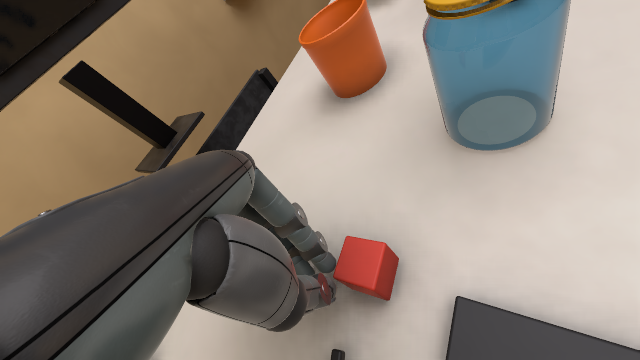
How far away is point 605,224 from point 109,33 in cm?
168.0

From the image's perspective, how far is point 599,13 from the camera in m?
0.227

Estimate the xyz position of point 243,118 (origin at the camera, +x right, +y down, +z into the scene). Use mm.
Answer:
(-241, -194, 808)

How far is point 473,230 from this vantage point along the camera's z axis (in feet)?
0.600

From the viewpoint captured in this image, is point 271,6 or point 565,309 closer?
point 565,309

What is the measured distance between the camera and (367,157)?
275mm

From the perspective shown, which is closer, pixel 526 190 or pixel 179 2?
pixel 526 190

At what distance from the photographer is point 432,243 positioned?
19.2 cm

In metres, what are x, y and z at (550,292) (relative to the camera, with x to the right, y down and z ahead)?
(0.131, 0.064, 0.145)

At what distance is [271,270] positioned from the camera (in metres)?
0.094

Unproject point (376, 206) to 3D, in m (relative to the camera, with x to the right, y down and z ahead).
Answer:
(0.052, 0.024, 0.235)

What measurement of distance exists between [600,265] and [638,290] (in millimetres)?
16

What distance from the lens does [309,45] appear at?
0.300m

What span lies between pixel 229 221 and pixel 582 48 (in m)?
0.311

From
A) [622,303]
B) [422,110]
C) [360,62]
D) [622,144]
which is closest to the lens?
[622,303]

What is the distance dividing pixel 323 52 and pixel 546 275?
0.936 ft

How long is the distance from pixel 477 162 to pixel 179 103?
1.576 meters

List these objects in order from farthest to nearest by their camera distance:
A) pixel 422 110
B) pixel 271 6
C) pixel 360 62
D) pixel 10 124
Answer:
1. pixel 271 6
2. pixel 10 124
3. pixel 360 62
4. pixel 422 110

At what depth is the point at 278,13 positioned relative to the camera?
193.7cm

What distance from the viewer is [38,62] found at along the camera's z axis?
45.7cm

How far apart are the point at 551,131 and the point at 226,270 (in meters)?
0.241

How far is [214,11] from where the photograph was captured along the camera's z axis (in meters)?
1.552

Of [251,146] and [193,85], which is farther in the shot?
[193,85]
